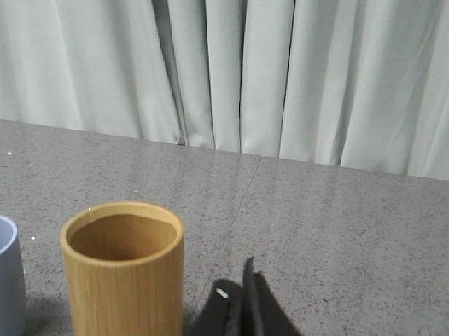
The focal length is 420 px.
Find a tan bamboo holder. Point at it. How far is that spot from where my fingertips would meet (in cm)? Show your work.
Where the fingertips would meet: pixel (242, 310), depth ≈ 11.7 cm
Tan bamboo holder: pixel (121, 246), depth ≈ 33.4 cm
Ahead = object depth - fingertip depth = 33.4 - 11.7 = 21.7 cm
Right of the fingertips ≈ -9.0 cm
Down from the fingertips ≈ 0.9 cm
Total distance = √(ahead² + right² + down²) = √(21.7² + (-9.0)² + 0.9²) = 23.5 cm
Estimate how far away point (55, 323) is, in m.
0.383
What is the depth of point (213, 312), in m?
0.092
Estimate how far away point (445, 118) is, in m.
0.666
